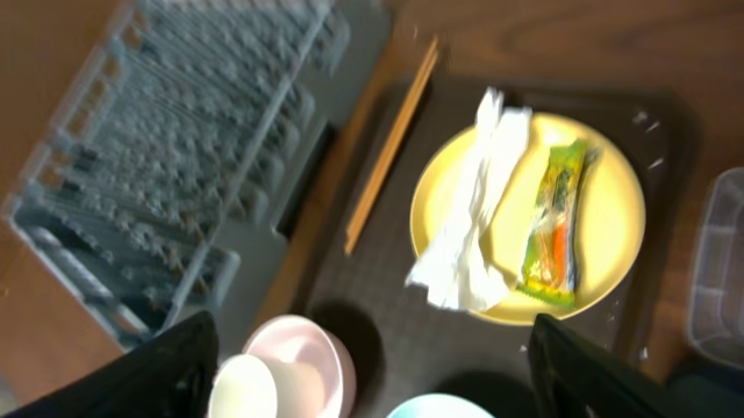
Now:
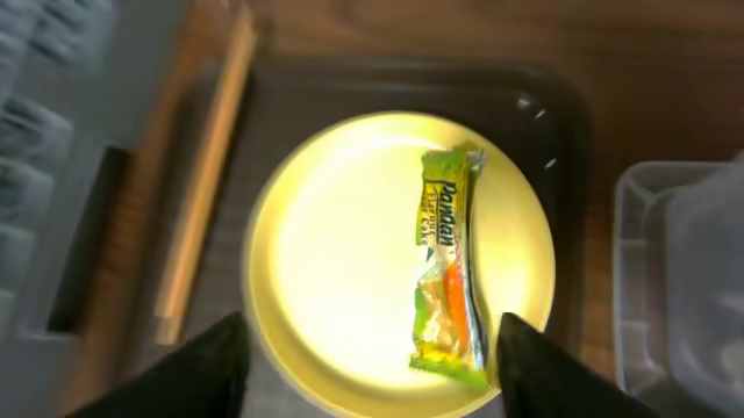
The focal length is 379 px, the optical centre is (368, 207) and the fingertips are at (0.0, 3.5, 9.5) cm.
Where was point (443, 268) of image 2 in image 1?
[553, 225]
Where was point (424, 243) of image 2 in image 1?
[542, 205]
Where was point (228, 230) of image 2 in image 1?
[397, 185]
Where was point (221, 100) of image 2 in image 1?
[408, 97]
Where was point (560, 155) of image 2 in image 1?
[667, 157]
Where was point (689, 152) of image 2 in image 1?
out of view
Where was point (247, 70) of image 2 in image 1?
[428, 78]
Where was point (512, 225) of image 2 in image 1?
[613, 202]
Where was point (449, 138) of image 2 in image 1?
[574, 136]
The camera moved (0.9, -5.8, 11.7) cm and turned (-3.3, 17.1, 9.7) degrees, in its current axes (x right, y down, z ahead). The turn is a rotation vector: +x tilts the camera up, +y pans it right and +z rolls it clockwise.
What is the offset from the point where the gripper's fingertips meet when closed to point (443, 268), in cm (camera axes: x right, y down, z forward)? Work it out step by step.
Match in image 1: (553, 225)
Lens distortion: small
Without the rotation = (553, 225) rotated by (3.3, -17.1, -9.7) degrees = (427, 183)
Shift in y = 183 - 268 = -85 px
Pixels from centre = 183 - 207 = -24 px
Depth = (focal length * move down - pixels from centre * move ahead) / shift = (379 * (-5.8) - (-24) * 11.7) / (-85) = (-2198.2 - (-280.8)) / (-85) = -1917.4 / (-85) = 22.6 cm
Right of the camera = (x - centre x) * depth / focal length = (443 - 368) * 22.6 / 379 = 4.5 cm
Down from the camera = (y - centre y) * depth / focal length = (268 - 207) * 22.6 / 379 = 3.6 cm
From the fingertips = (right, down, depth) - fingertips = (4.5, 3.6, 22.6) - (0.0, 3.5, 9.5) = (4.5, 0.1, 13.1) cm
If I closed now, would that point be between the fingertips? no
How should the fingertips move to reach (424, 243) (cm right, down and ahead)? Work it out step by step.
Match in image 1: (542, 205)
Lens distortion: small
Without the rotation = (542, 205) rotated by (3.3, -17.1, -9.7) degrees = (415, 166)
Shift in y = 166 - 243 = -77 px
Pixels from centre = 166 - 207 = -41 px
Depth = (focal length * move down - pixels from centre * move ahead) / shift = (379 * (-5.8) - (-41) * 11.7) / (-77) = (-2198.2 - (-479.7)) / (-77) = -1718.5 / (-77) = 22.3 cm
Right of the camera = (x - centre x) * depth / focal length = (424 - 368) * 22.3 / 379 = 3.3 cm
Down from the camera = (y - centre y) * depth / focal length = (243 - 207) * 22.3 / 379 = 2.1 cm
From the fingertips = (right, down, depth) - fingertips = (3.3, 2.1, 22.3) - (0.0, 3.5, 9.5) = (3.3, -1.4, 12.8) cm
If I closed now, would that point be between the fingertips? no
